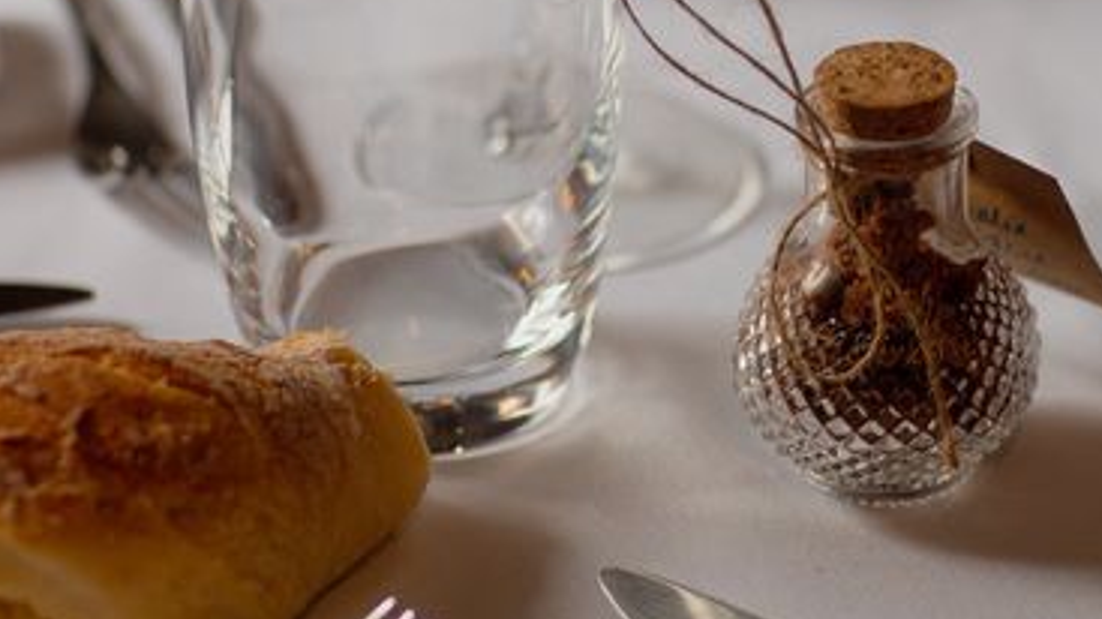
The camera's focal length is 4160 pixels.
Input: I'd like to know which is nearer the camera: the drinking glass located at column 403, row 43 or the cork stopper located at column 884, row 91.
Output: Of the drinking glass located at column 403, row 43 and the cork stopper located at column 884, row 91, the shallower in depth is the cork stopper.
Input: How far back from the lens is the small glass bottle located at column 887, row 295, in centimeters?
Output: From the viewpoint of this photo, the small glass bottle located at column 887, row 295 is 65.9 cm away.
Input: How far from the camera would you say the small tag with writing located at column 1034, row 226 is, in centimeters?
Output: In this image, the depth of the small tag with writing located at column 1034, row 226 is roughly 67.8 cm.
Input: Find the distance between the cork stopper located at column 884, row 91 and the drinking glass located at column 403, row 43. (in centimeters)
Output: The real-world distance between the cork stopper located at column 884, row 91 and the drinking glass located at column 403, row 43 is approximately 13.7 cm.
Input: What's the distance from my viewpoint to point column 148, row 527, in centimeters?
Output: Measured from the camera, point column 148, row 527 is 61.4 cm away.
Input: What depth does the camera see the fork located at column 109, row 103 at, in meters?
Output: Relative to the camera, the fork located at column 109, row 103 sits at a depth of 0.795 m.
